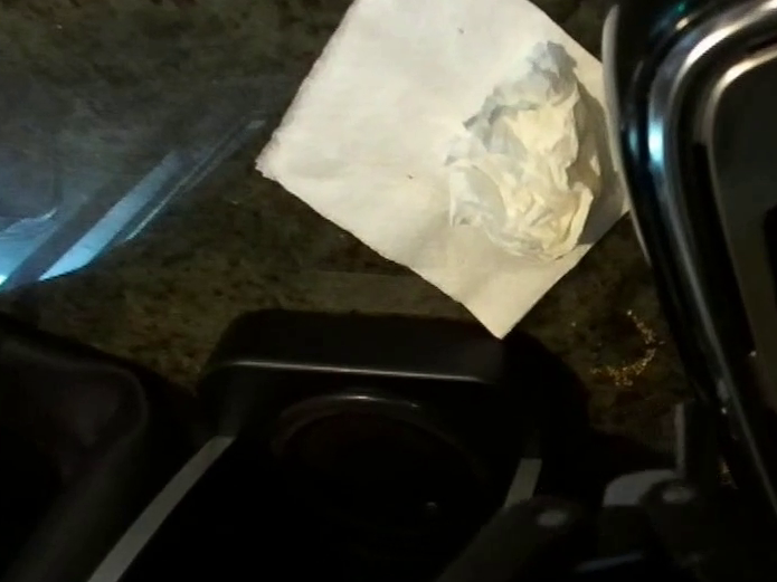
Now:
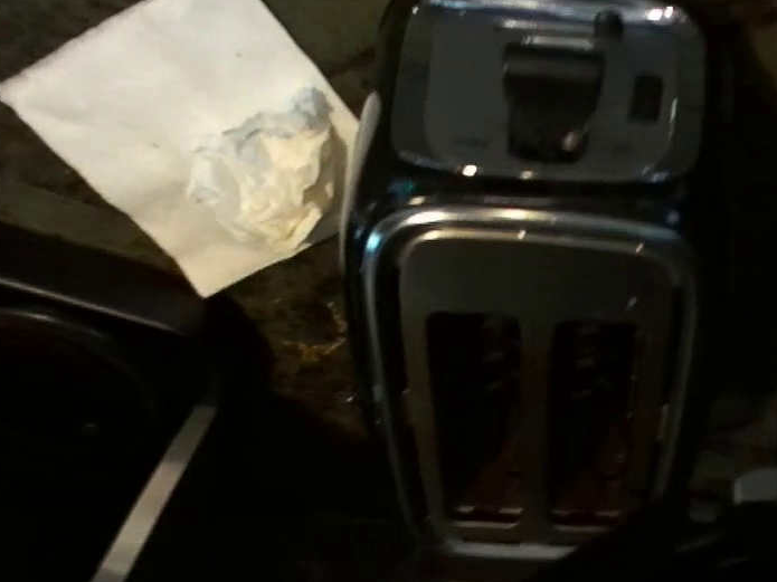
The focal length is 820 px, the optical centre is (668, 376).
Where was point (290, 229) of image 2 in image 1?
[565, 227]
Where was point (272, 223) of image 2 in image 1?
[543, 224]
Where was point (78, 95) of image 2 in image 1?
[327, 144]
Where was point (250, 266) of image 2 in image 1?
[537, 290]
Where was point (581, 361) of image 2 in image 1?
out of view
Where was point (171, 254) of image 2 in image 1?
[457, 298]
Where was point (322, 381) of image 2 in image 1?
[643, 406]
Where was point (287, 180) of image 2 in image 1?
[546, 162]
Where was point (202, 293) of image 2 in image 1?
[498, 334]
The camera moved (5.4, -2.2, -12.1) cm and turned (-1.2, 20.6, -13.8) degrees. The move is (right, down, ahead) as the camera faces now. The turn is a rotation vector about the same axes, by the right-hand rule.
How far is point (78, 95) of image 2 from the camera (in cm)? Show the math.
In image 1: (327, 144)
Lens distortion: small
Corrected for the turn = (327, 144) rotated by (1.2, -20.6, 13.8) degrees = (-8, -70)
Parallax in y = -70 - 95 = -165 px
Pixels from centre = -70 - 376 = -446 px
Depth = (focal length × move down - pixels from centre × move ahead) / parallax = (820 × (-2.2) - (-446) × (-12.1)) / (-165) = (-1804 - 5396.6) / (-165) = -7200.6 / (-165) = 43.6 cm
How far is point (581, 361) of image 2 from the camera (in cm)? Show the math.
In image 1: out of view, so can't triangulate
Depth by eye ≈ 33.8 cm
